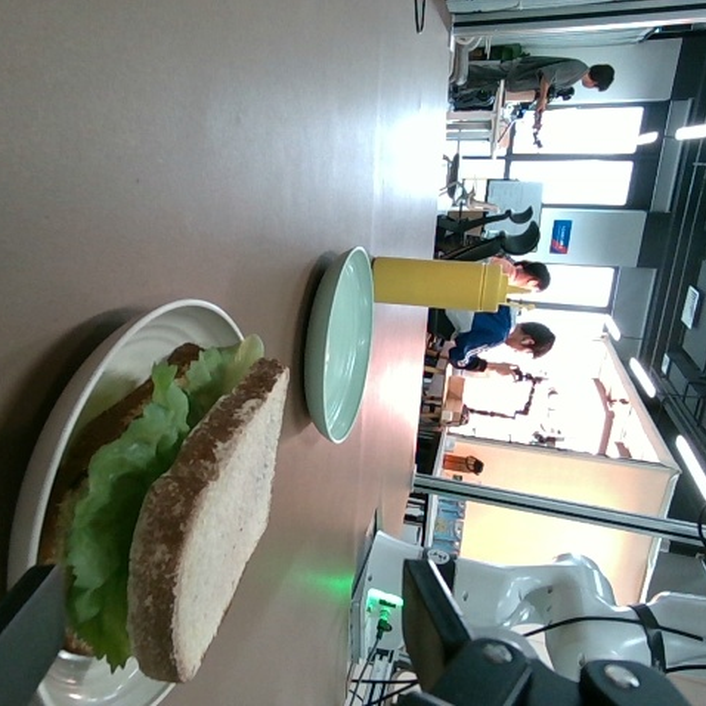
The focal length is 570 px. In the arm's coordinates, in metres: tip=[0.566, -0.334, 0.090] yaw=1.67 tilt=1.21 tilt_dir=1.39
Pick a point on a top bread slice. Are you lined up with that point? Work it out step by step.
Top bread slice: at (204, 513)
Going straight down, the gripper lands at: (33, 519)
Offset right in the image ≈ 0.036 m
Offset up in the image ≈ -0.011 m
Image right, in the arm's axes = (cos(yaw), sin(yaw)) = (cos(1.67), sin(1.67)) = (-0.099, 0.995)
Image up, in the arm's axes = (-sin(yaw), cos(yaw)) = (-0.995, -0.099)
Move = offset right * image right + offset up * image up = 0.036 * (-0.099, 0.995) + (-0.011) * (-0.995, -0.099) = (0.007, 0.037) m
Goal = tip + move = (0.566, -0.334) + (0.007, 0.037) = (0.573, -0.297) m
Length of the move = sqrt(0.007^2 + 0.037^2) = 0.038 m
Lined up (within 0.02 m)? 0.038 >= 0.02, so no
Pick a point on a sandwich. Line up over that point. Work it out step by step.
Sandwich: at (155, 522)
Going straight down, the gripper lands at: (33, 519)
Offset right in the image ≈ 0.021 m
Offset up in the image ≈ -0.007 m
Image right, in the arm's axes = (cos(yaw), sin(yaw)) = (cos(1.67), sin(1.67)) = (-0.099, 0.995)
Image up, in the arm's axes = (-sin(yaw), cos(yaw)) = (-0.995, -0.099)
Move = offset right * image right + offset up * image up = 0.021 * (-0.099, 0.995) + (-0.007) * (-0.995, -0.099) = (0.005, 0.022) m
Goal = tip + move = (0.566, -0.334) + (0.005, 0.022) = (0.571, -0.312) m
Length of the move = sqrt(0.005^2 + 0.022^2) = 0.023 m
Lined up already (within 0.02 m)? 0.023 >= 0.02, so no
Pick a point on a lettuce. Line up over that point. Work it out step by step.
Lettuce: at (129, 463)
Going straight down, the gripper lands at: (33, 519)
Offset right in the image ≈ 0.035 m
Offset up in the image ≈ 0.006 m
Image right, in the arm's axes = (cos(yaw), sin(yaw)) = (cos(1.67), sin(1.67)) = (-0.099, 0.995)
Image up, in the arm's axes = (-sin(yaw), cos(yaw)) = (-0.995, -0.099)
Move = offset right * image right + offset up * image up = 0.035 * (-0.099, 0.995) + 0.006 * (-0.995, -0.099) = (-0.009, 0.034) m
Goal = tip + move = (0.566, -0.334) + (-0.009, 0.034) = (0.557, -0.300) m
Length of the move = sqrt((-0.009)^2 + 0.034^2) = 0.035 m
Lined up already (within 0.02 m)? 0.035 >= 0.02, so no
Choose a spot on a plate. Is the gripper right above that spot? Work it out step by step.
Plate: at (325, 340)
Going straight down, the gripper lands at: (33, 519)
Offset right in the image ≈ 0.333 m
Offset up in the image ≈ -0.041 m, ignoring height (the point only appears above the landing spot because of the viewpoint)
Image right, in the arm's axes = (cos(yaw), sin(yaw)) = (cos(1.67), sin(1.67)) = (-0.099, 0.995)
Image up, in the arm's axes = (-sin(yaw), cos(yaw)) = (-0.995, -0.099)
Move = offset right * image right + offset up * image up = 0.333 * (-0.099, 0.995) + (-0.041) * (-0.995, -0.099) = (0.008, 0.335) m
Goal = tip + move = (0.566, -0.334) + (0.008, 0.335) = (0.574, 0.001) m
Length of the move = sqrt(0.008^2 + 0.335^2) = 0.335 m
Lined up (within 0.02 m)? 0.335 >= 0.02, so no
